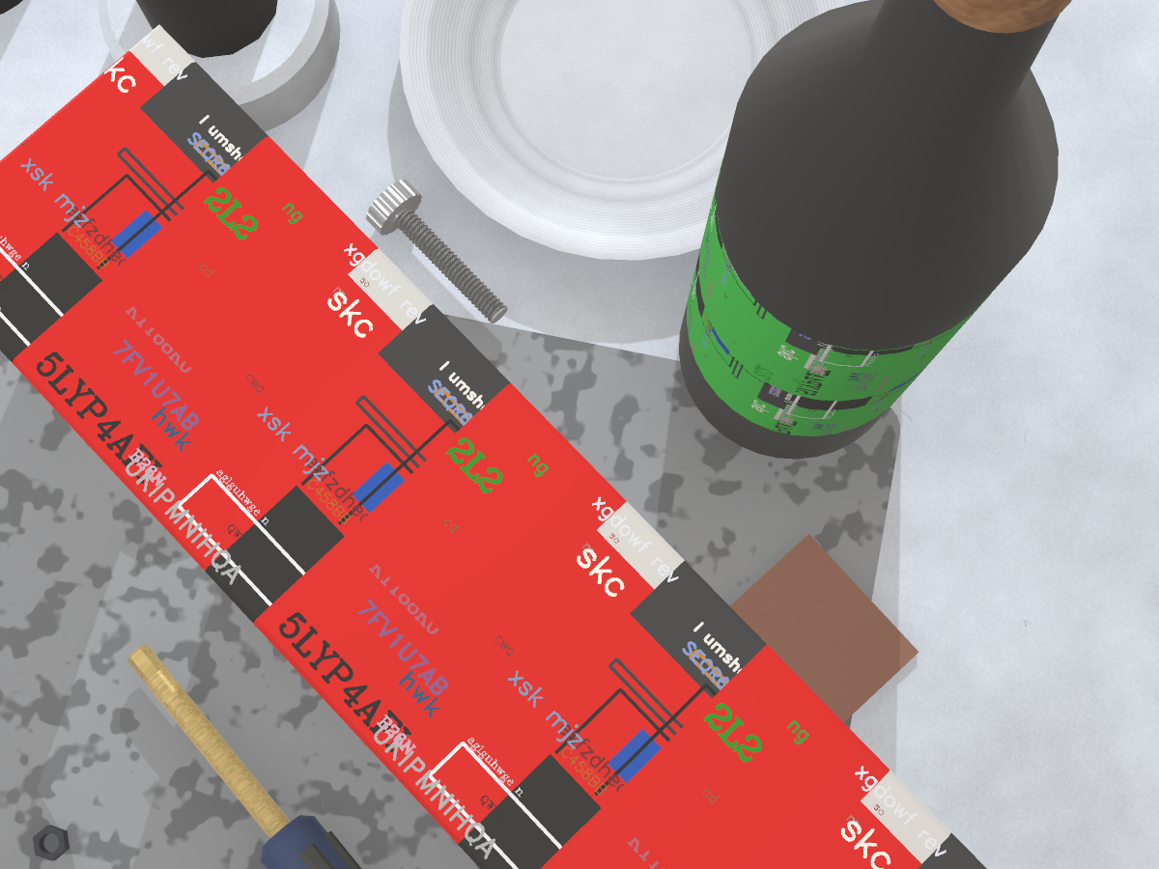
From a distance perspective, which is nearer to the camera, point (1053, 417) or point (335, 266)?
point (335, 266)

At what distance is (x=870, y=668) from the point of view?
1.804ft

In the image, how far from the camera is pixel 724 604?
26.6 centimetres

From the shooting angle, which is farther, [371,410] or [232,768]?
[232,768]

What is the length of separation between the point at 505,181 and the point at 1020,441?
0.194 meters

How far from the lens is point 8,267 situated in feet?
0.904

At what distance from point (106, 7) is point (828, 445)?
27.7 centimetres

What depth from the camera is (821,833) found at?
259 millimetres

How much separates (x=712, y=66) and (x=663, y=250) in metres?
0.075

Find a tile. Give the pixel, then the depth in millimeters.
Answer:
(825,628), 552 millimeters

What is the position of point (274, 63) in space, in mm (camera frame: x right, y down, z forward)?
(-100, -122, 555)

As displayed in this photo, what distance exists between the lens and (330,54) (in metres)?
0.579

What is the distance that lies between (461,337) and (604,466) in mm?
294

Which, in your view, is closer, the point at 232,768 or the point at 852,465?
the point at 232,768

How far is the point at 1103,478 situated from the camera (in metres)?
0.566

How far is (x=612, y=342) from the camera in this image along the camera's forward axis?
22.59 inches

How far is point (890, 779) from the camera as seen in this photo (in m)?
0.261

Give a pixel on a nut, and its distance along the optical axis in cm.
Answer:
(41, 845), 53.7 cm

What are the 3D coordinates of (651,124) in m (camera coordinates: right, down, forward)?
(0.025, -0.107, 0.585)
